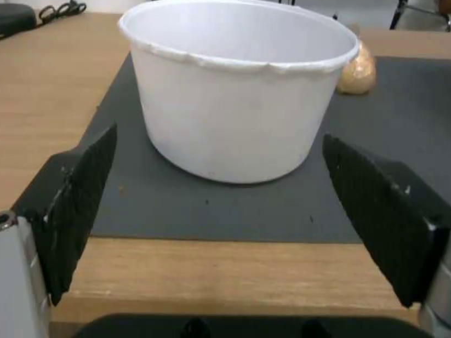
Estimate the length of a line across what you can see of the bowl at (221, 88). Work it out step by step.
Real span ≈ 17.3 cm
Opposite edges: (136, 78), (329, 101)
Span in pixels = √((329 − 136)² + (101 − 78)²) = 194 px
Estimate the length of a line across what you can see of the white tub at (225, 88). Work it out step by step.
Real span ≈ 17.5 cm
Opposite edges: (134, 72), (328, 106)
Span in pixels = √((328 − 134)² + (106 − 72)²) = 197 px
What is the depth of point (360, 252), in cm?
20.2
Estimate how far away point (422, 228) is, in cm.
7.3
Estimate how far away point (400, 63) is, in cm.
52.8
